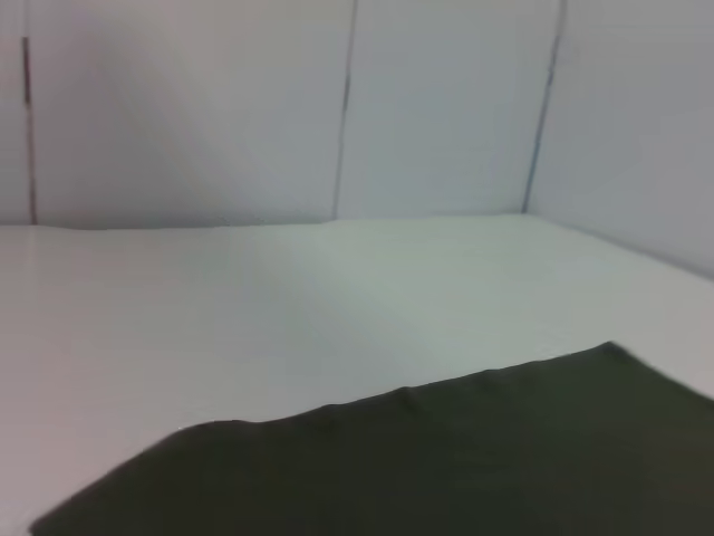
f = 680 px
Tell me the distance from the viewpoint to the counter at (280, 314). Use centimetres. approx. 63.8cm
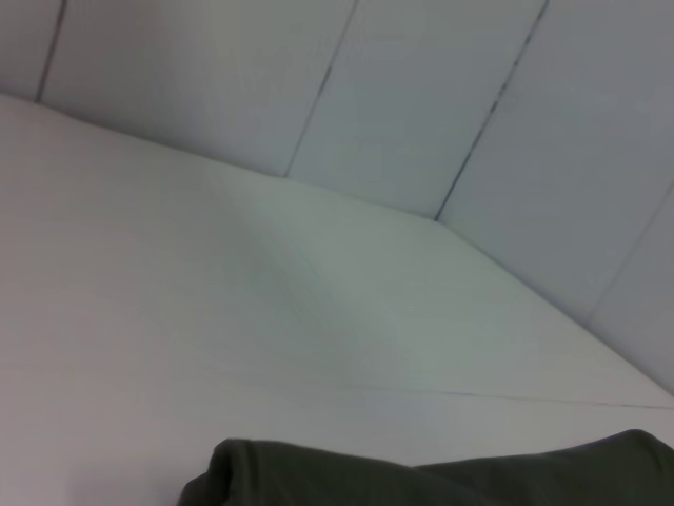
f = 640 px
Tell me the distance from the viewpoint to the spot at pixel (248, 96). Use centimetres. approx. 99.6cm
